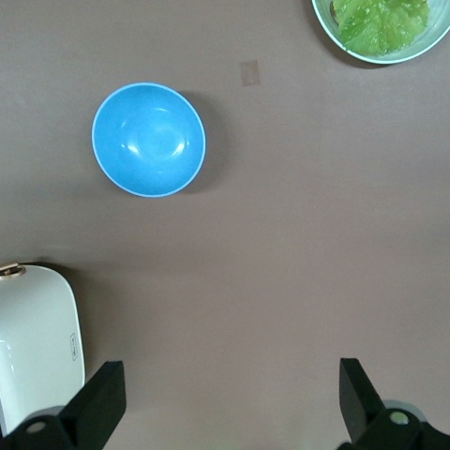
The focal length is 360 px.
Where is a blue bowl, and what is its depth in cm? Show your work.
Position in the image: (148, 138)
Opposite edges: (148, 82), (148, 196)
Apparent span = 196 - 82 = 114 px
Physical span ≈ 13.4 cm
Depth = focal length * physical span / apparent span = 360 * 13.4 / 114 = 42.3 cm
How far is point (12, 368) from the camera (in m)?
0.395
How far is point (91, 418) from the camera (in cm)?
12.0
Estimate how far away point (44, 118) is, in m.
0.470
